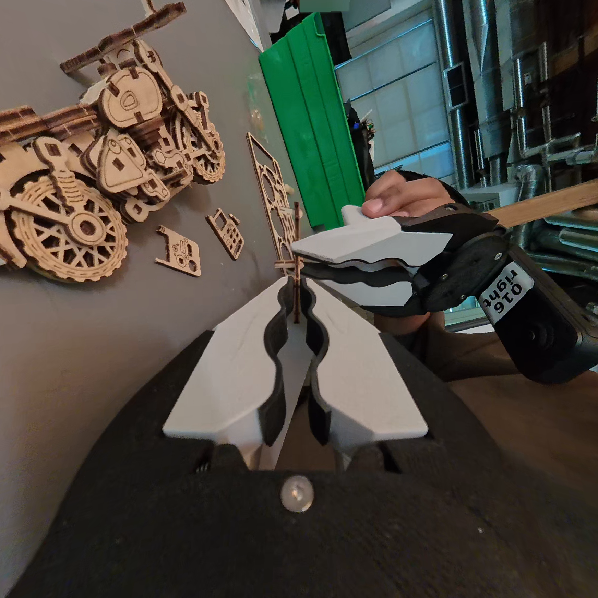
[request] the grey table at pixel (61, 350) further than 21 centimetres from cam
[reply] no
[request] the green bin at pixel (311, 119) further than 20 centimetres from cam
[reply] yes
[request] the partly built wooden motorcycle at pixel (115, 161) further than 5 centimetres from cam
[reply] yes
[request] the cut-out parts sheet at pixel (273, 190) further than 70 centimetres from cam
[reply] no
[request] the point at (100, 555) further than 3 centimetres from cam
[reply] yes
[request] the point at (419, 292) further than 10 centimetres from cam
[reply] yes
